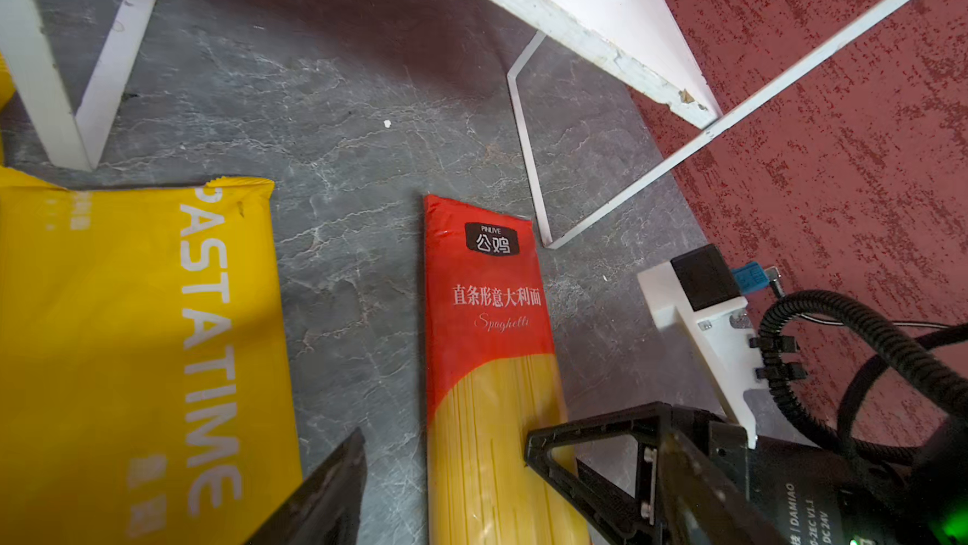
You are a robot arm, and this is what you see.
left/right shift for the package seen at (504,526) ... 0.2 inches to the left
fingertip plane to the package seen at (504,526) ... 1.7 inches
